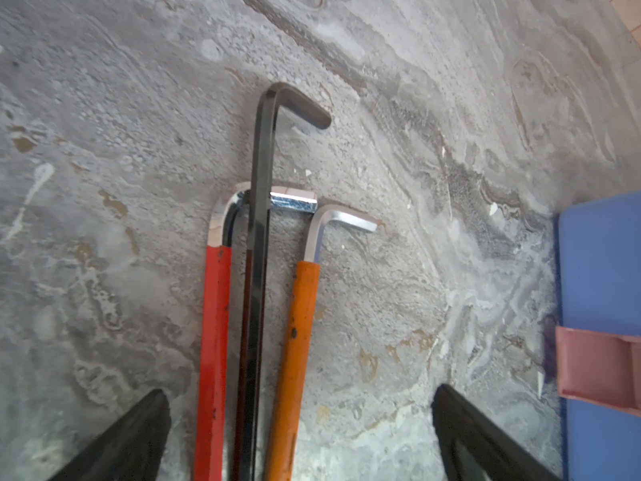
From the camera's point of view, is the black hex key at 260,166 more than 0.07m away? (yes/no) Answer: Yes
Tell me the distance from the viewpoint to the hex keys at 260,292. Answer: 0.114m
Guess how far the tabletop at 47,208 is from the lens. Answer: 0.091m
Looking at this photo, what's the depth of the orange-sleeved hex key at 297,333? Answer: 0.121m
Distance of the point at 231,300 from camera < 0.07m? (yes/no) Answer: No
depth from camera for the red-sleeved hex key at 216,312 Answer: 0.104m
What's the distance to the point at 586,391 from the camera position? Answer: 0.207m
What margin of depth does the point at 515,203 have over the point at 152,401? Answer: 0.157m
